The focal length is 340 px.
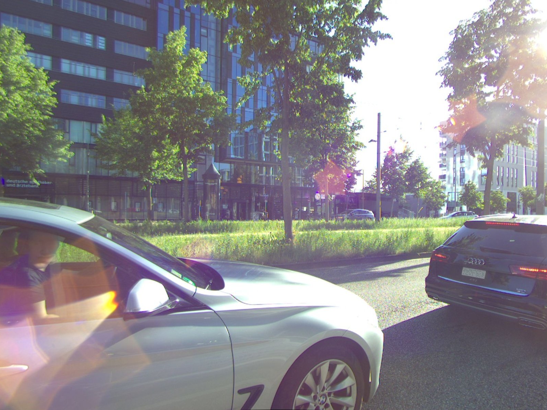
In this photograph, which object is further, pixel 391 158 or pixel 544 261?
pixel 391 158

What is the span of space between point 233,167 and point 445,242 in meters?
54.5

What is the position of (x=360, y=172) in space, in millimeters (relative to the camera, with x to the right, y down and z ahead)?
(9878, -3596, 38009)

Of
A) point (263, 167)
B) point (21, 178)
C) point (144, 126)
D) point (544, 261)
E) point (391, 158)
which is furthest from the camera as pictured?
point (263, 167)

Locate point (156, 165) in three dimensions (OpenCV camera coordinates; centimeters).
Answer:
(-928, -301, 2697)

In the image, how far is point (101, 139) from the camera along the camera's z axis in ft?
88.2

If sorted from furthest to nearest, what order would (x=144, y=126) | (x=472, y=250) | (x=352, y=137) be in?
1. (x=352, y=137)
2. (x=144, y=126)
3. (x=472, y=250)

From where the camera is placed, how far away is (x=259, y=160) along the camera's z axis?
48.2 meters

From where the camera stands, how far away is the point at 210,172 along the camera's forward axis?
29273 mm

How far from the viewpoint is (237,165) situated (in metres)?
53.5

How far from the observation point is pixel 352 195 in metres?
43.8

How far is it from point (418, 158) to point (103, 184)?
34.2 metres

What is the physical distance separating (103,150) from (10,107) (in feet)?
20.5

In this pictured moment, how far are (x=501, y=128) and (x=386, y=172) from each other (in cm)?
3079

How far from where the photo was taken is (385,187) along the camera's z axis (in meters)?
45.1

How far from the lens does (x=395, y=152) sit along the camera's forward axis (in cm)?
4393

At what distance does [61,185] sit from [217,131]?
1090 inches

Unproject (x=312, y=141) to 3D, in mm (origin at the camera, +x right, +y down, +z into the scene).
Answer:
(2562, -3946, 21771)

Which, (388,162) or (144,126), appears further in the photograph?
(388,162)

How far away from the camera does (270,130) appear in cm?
883

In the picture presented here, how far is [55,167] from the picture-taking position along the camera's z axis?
1487 inches

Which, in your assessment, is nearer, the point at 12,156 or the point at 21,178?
the point at 12,156

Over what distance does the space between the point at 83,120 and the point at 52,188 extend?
8.09 m
